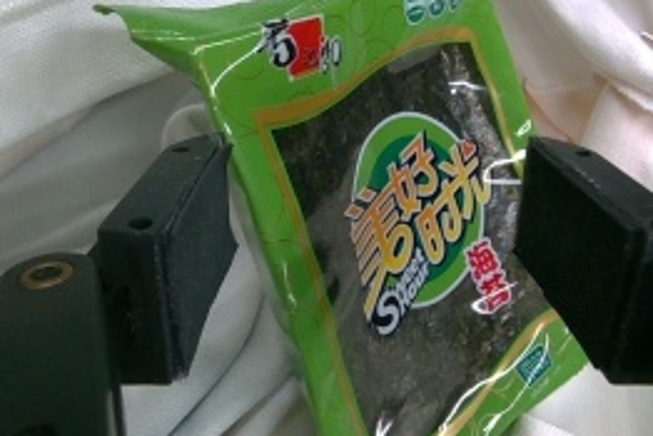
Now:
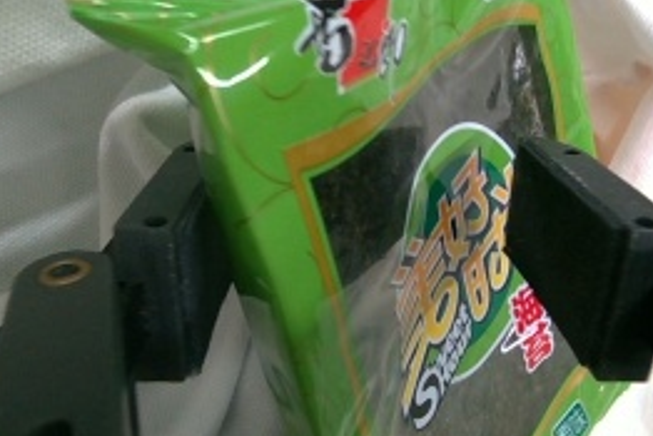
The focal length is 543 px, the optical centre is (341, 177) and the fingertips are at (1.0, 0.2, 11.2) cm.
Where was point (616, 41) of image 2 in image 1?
[571, 56]
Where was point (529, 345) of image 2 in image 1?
[486, 290]
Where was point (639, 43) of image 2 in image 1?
[585, 56]
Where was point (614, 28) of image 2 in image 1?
[566, 46]
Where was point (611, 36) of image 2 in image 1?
[566, 52]
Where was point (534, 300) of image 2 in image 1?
[490, 256]
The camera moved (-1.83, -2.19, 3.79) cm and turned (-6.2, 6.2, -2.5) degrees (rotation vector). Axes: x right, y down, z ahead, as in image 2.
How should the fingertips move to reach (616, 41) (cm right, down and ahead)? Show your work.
Same point in image 1: (571, 56)
Lens distortion: small
Corrected for the turn = (571, 56) rotated by (6.2, -6.2, 2.5) degrees = (516, 8)
Shift in x = 516 - 616 = -100 px
Pixels from centre = 516 - 341 = 175 px
Depth = (focal length × move right - pixels from centre × move ahead) / shift = (543 × (-1.83) - 175 × 3.79) / (-100) = (-993.69 - 663.25) / (-100) = -1656.94 / (-100) = 16.6 cm
Right of the camera = (x - centre x) × depth / focal length = (616 - 341) × 16.6 / 543 = 8.4 cm
Down from the camera = (y - centre y) × depth / focal length = (41 - 177) × 16.6 / 543 = -4.2 cm
Offset = (right, down, depth) - fingertips = (8.4, -4.2, 16.6) - (1.0, 0.2, 11.2) = (7.4, -4.4, 5.4) cm
Between the fingers? no
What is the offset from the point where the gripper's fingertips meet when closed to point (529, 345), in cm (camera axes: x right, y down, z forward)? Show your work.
Same point in image 1: (486, 290)
Lens distortion: small
Corrected for the turn = (486, 290) rotated by (6.2, -6.2, 2.5) degrees = (419, 233)
Shift in y = 233 - 345 = -112 px
Pixels from centre = 233 - 177 = 56 px
Depth = (focal length × move down - pixels from centre × move ahead) / shift = (543 × (-2.19) - 56 × 3.79) / (-112) = (-1189.17 - 212.24) / (-112) = -1401.41 / (-112) = 12.5 cm
Right of the camera = (x - centre x) × depth / focal length = (529 - 341) × 12.5 / 543 = 4.3 cm
Down from the camera = (y - centre y) × depth / focal length = (345 - 177) × 12.5 / 543 = 3.9 cm
Offset = (right, down, depth) - fingertips = (4.3, 3.9, 12.5) - (1.0, 0.2, 11.2) = (3.3, 3.7, 1.3) cm
Between the fingers? no
